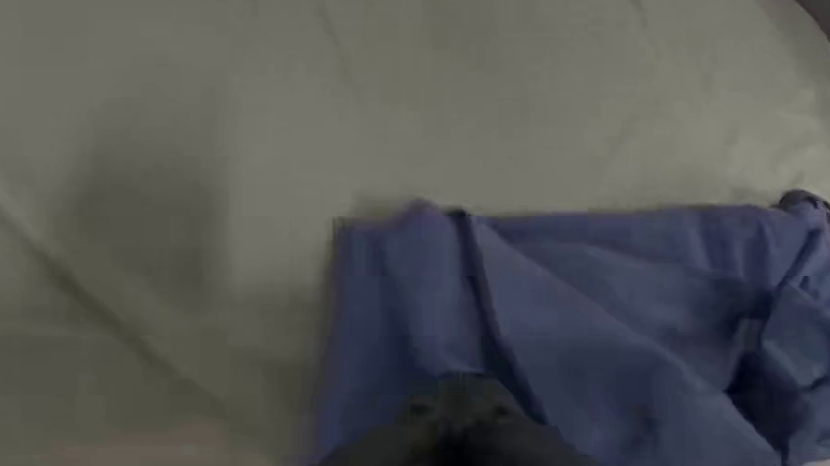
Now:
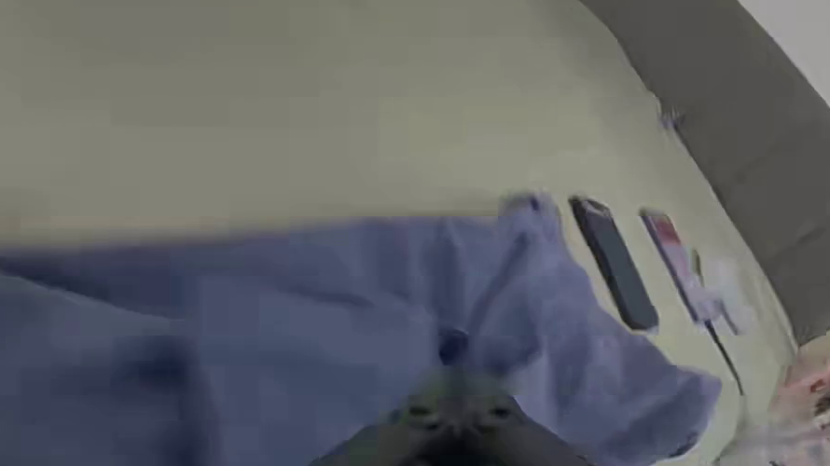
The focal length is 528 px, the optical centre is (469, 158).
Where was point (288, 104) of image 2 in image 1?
[615, 97]
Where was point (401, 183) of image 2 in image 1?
[699, 173]
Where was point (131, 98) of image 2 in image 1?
[507, 85]
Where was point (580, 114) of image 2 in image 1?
[806, 114]
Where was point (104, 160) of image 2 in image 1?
[500, 141]
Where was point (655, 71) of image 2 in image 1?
out of view
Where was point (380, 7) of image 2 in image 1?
[652, 6]
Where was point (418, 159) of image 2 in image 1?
[706, 152]
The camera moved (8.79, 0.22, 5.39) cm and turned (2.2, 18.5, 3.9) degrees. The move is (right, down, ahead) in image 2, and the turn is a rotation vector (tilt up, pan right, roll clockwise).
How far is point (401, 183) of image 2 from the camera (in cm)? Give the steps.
Same point in image 1: (699, 173)
Lens distortion: too large to triangulate
Depth ≈ 33.8 cm
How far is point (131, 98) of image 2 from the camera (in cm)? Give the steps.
Same point in image 1: (507, 85)
Lens distortion: too large to triangulate
Depth ≈ 21.7 cm
